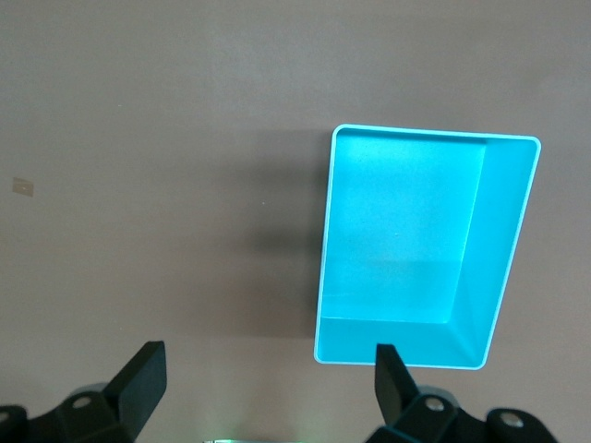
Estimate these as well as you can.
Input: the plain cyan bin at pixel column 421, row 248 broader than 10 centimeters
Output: yes
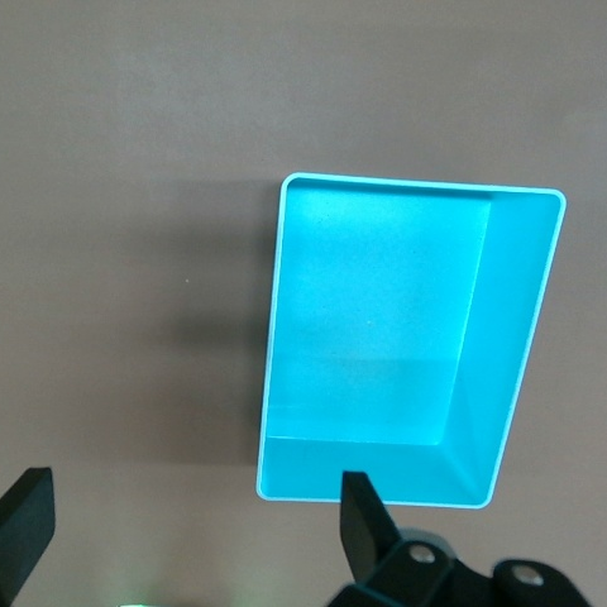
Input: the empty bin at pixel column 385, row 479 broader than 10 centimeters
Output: yes
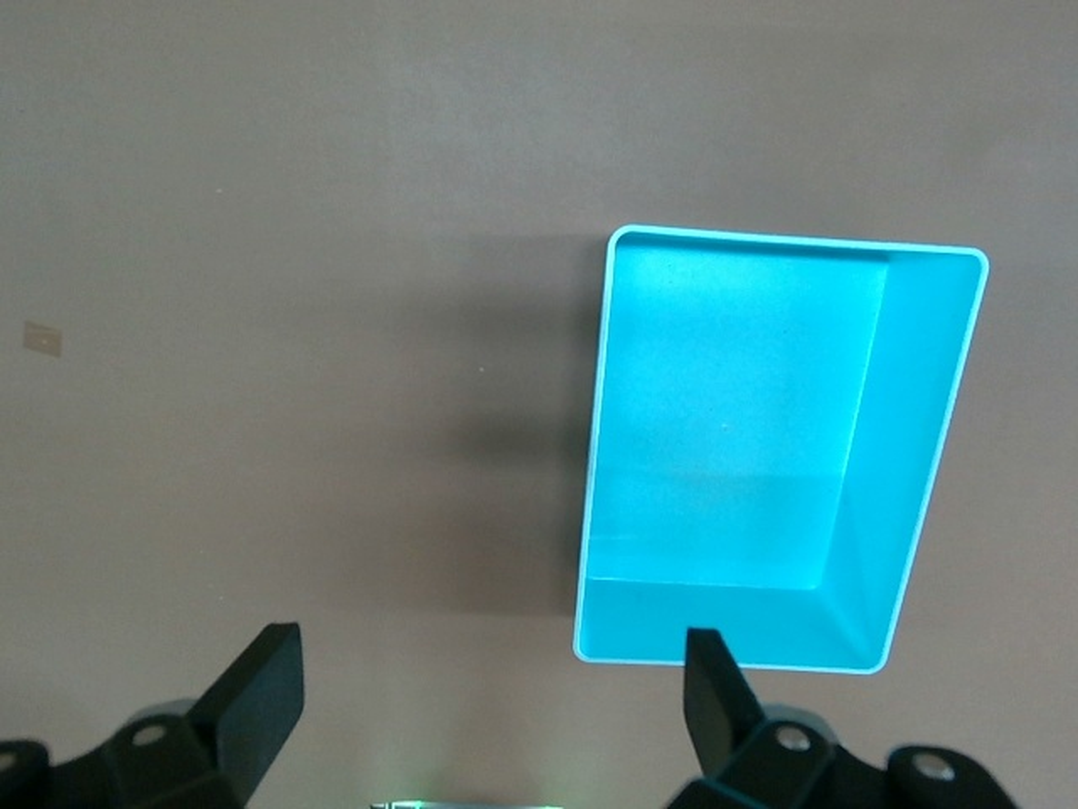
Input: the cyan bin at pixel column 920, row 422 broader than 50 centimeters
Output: no
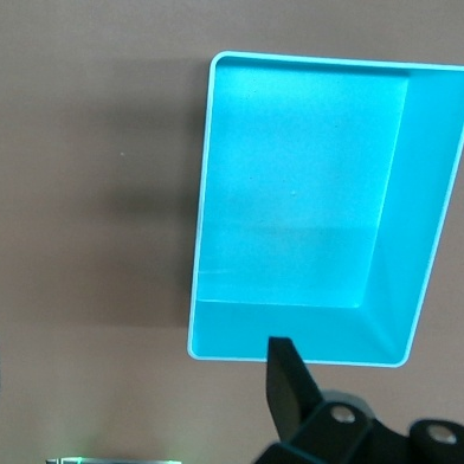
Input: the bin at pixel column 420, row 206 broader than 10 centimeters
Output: yes
